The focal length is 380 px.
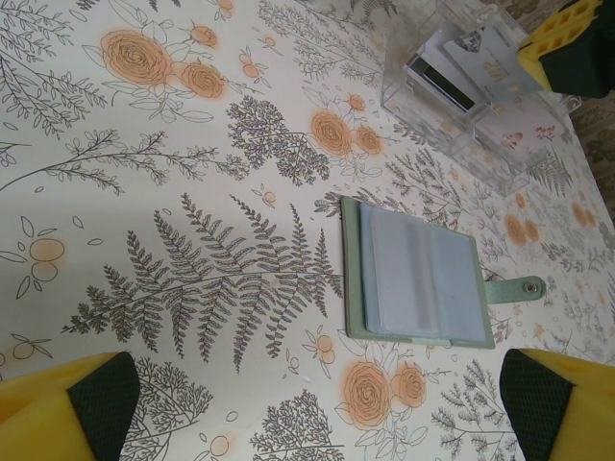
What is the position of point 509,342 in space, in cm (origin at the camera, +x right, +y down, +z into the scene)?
(18.4, 10.3, 34.4)

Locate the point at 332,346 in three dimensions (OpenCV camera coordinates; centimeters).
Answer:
(1.3, 7.2, 23.4)

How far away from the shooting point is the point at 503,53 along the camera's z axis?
12.81 inches

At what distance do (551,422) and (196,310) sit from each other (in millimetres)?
162

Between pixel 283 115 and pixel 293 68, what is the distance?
5.2 centimetres

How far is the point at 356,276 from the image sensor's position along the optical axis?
0.26 m

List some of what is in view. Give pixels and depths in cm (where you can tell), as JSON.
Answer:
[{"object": "snap", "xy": [532, 287], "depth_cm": 33.2}, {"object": "clear tray", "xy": [394, 88]}]

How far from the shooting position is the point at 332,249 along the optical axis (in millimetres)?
262

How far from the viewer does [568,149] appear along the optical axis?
0.64 meters

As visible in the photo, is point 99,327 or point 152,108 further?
point 152,108

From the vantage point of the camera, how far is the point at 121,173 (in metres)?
0.20

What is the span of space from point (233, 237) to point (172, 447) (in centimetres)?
10.9

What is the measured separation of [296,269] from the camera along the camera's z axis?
0.784ft

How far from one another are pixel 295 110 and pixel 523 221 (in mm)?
319

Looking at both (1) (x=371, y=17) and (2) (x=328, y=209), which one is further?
(1) (x=371, y=17)

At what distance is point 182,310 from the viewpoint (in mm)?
191

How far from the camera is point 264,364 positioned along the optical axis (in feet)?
0.67

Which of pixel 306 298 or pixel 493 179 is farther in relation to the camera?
pixel 493 179
